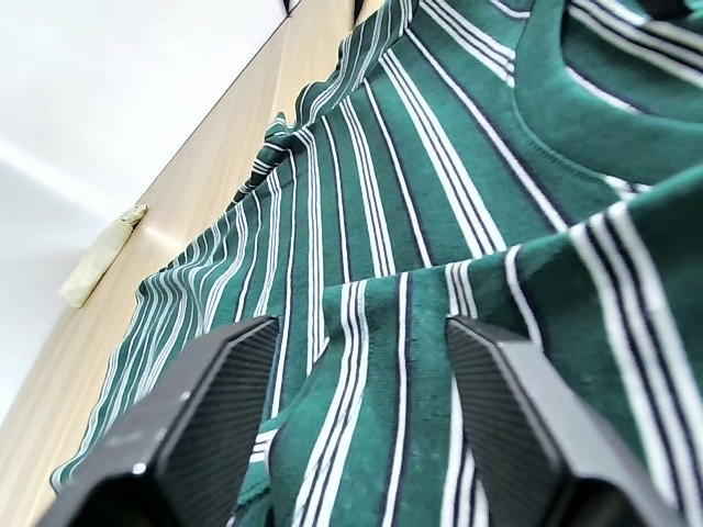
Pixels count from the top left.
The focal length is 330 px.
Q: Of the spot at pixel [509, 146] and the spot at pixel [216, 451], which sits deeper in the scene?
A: The spot at pixel [509, 146]
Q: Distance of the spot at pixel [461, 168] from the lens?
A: ~14.1cm
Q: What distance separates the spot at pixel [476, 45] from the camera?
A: ~17.1cm
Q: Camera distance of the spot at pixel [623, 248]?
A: ~8.0cm
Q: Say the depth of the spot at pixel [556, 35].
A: ~13.0cm
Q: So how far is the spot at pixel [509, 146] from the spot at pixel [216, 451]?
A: ~13.9cm
